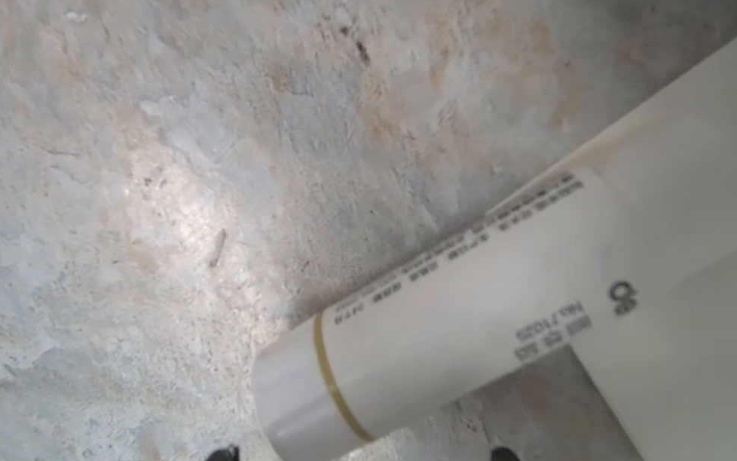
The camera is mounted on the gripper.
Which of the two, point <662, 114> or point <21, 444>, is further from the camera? point <21, 444>
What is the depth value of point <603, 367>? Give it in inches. 4.5
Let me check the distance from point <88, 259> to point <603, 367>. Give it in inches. 4.6
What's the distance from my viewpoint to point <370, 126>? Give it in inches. 4.2
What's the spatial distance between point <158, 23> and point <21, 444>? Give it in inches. 4.1
